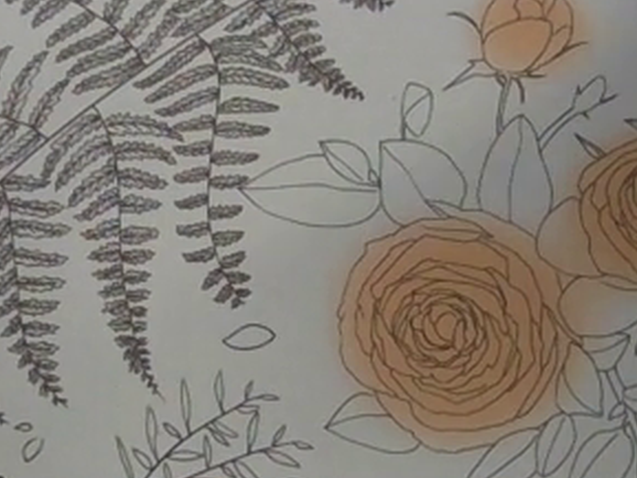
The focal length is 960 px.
1. Let me know the depth of point (51, 203). I need it in cm.
About 18.3cm from the camera.
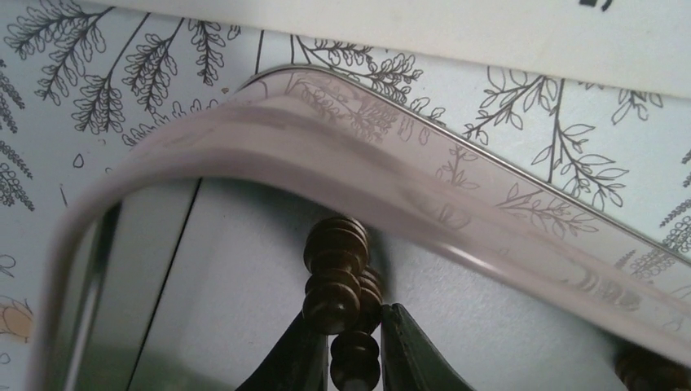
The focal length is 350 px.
2. Let me know the depth of point (577, 129). I need it in cm.
About 8.4cm from the camera.
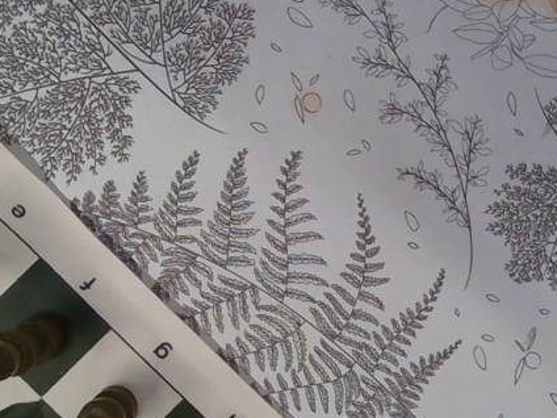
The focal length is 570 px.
3. Let me know the depth of point (120, 87). I need it in cm.
About 21.4cm from the camera.
